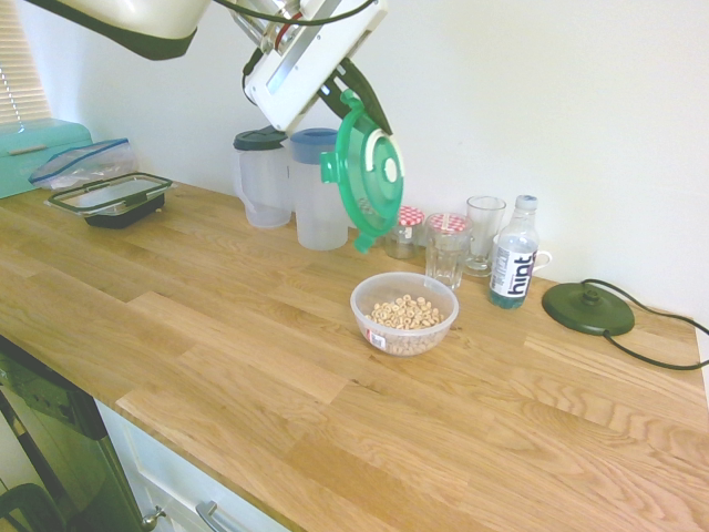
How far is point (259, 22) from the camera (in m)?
0.497
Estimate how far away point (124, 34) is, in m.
0.442
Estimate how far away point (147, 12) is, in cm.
44.1
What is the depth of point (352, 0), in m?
0.477
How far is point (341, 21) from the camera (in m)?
0.489
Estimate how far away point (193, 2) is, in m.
0.450
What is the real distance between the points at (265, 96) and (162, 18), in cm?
14.3
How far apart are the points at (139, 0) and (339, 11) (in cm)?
20.6
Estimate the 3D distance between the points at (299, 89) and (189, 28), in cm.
13.4
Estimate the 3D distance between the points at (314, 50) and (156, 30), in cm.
16.9
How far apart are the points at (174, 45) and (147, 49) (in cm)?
2.9
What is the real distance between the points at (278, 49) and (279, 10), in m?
0.044
